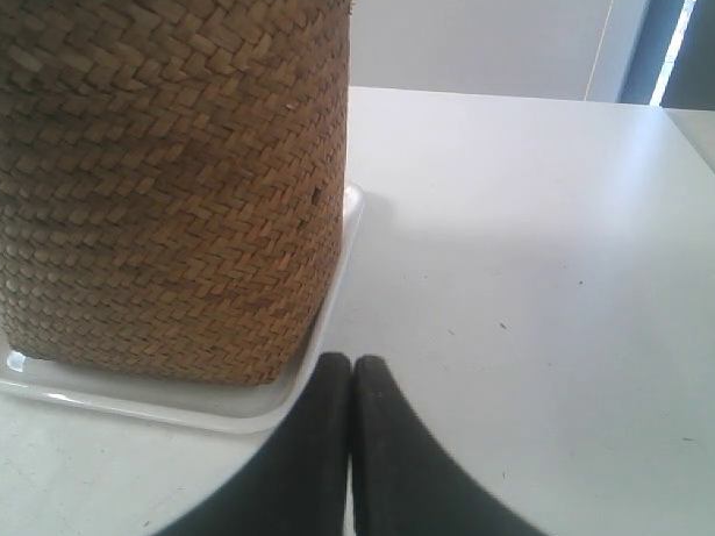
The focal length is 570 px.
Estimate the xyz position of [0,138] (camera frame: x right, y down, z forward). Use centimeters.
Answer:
(-13.0, -4.7, 20.8)

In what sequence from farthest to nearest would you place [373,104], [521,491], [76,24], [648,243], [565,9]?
1. [565,9]
2. [373,104]
3. [648,243]
4. [521,491]
5. [76,24]

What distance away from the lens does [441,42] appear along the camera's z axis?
3.767 feet

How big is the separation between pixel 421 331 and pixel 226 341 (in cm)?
12.7

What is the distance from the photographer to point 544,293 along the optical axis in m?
0.39

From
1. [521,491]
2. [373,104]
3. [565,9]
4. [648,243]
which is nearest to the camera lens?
[521,491]

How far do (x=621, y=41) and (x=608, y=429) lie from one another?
1.02 meters

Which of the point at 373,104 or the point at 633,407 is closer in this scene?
the point at 633,407

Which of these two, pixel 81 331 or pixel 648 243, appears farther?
pixel 648 243

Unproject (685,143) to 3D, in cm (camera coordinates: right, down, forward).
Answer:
(33.0, -12.6, 58.1)

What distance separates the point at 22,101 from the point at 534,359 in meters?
0.28

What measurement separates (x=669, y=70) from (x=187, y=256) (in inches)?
42.66

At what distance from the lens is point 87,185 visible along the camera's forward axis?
0.22 m

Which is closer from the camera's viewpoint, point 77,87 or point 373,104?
point 77,87

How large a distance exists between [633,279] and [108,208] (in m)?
0.34

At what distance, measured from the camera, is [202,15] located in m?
0.19

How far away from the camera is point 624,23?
1078 mm

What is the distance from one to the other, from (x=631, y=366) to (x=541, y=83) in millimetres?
966

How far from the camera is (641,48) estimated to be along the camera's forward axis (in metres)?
1.09

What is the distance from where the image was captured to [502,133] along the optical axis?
0.59m

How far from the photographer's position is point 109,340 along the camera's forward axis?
28.1 cm

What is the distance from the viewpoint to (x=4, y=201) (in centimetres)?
22.6

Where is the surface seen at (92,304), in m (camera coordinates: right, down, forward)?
(-0.120, 0.016, 0.262)
